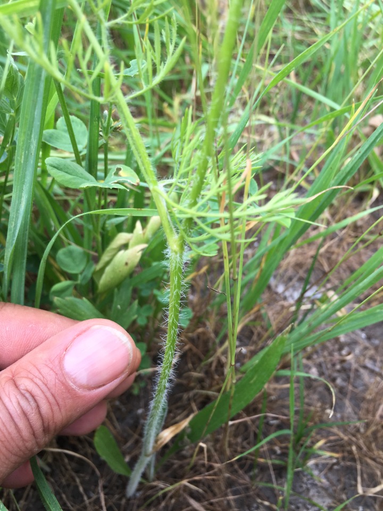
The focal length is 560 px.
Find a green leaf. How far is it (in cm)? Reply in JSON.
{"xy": [239, 394], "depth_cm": 17.5}
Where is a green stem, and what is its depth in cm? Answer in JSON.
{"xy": [165, 370], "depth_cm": 15.8}
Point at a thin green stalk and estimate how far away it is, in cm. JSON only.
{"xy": [68, 122], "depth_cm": 15.9}
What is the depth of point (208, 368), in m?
0.224
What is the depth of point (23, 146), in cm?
14.9
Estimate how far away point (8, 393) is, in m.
0.157
